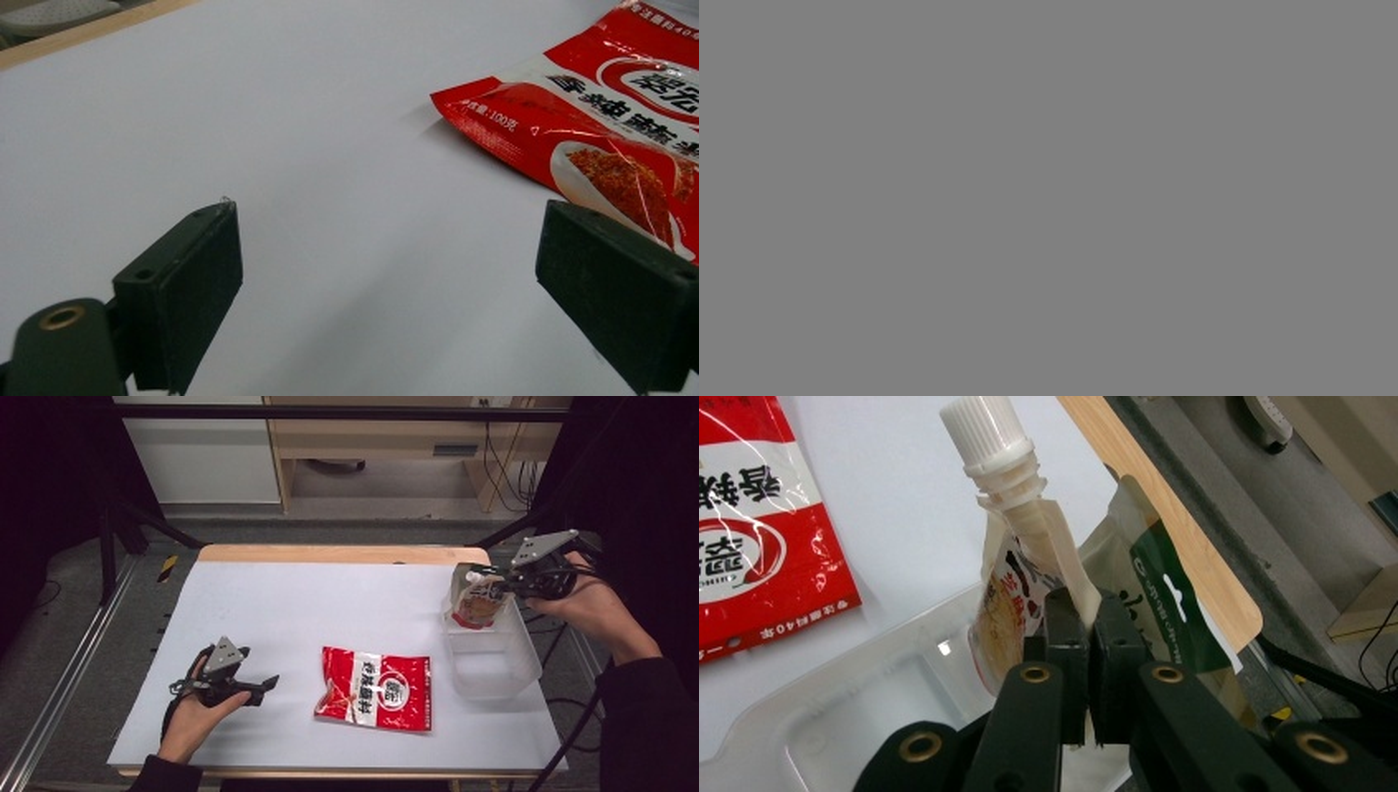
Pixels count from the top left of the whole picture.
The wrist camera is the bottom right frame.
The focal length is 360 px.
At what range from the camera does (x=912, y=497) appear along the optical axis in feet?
1.03

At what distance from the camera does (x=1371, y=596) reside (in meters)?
1.32

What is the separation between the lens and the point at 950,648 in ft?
0.92

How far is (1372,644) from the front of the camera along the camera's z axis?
1.23 metres

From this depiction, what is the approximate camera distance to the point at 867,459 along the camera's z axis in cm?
31.3

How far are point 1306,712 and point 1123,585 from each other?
1.29 m

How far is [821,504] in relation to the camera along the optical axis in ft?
0.94

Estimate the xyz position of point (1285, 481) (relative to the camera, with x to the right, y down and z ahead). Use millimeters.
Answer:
(1012, -480, 1515)

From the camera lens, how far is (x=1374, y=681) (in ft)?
3.97

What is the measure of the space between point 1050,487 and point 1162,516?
0.15 meters

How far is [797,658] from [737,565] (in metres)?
0.08

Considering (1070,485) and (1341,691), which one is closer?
(1070,485)

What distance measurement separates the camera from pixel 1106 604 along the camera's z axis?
9.7 cm

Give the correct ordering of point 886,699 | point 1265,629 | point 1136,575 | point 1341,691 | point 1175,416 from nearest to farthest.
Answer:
1. point 1136,575
2. point 886,699
3. point 1341,691
4. point 1265,629
5. point 1175,416

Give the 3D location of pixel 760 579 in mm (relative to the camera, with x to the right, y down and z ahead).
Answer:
(-203, -10, 252)

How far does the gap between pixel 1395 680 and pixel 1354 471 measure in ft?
2.37

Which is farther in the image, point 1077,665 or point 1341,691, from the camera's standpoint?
point 1341,691
